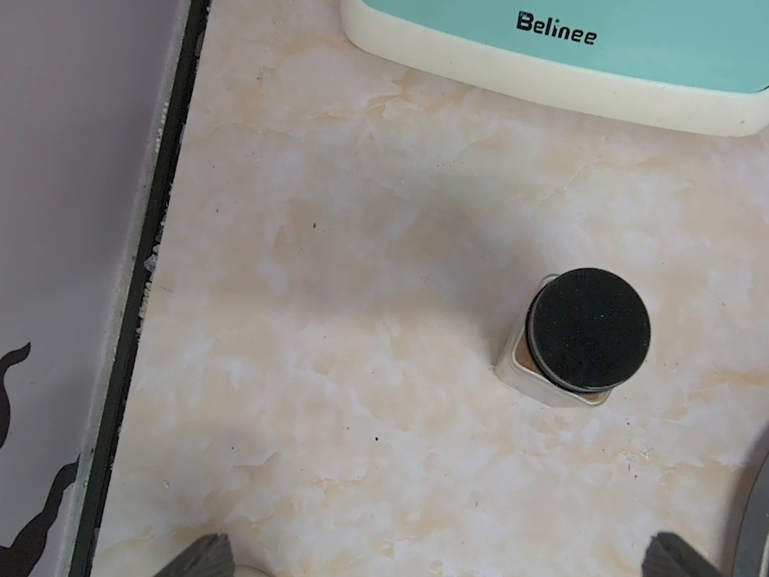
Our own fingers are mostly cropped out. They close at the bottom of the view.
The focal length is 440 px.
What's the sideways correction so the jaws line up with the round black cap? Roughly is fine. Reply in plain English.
Estimate: 6 cm right.
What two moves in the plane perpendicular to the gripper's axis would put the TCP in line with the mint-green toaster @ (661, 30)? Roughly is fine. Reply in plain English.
The gripper should go 11 cm right and 11 cm up.
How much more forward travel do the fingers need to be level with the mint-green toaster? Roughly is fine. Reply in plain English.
Estimated 19 cm.
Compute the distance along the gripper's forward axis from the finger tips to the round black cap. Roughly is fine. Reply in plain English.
Looks like 8 cm.
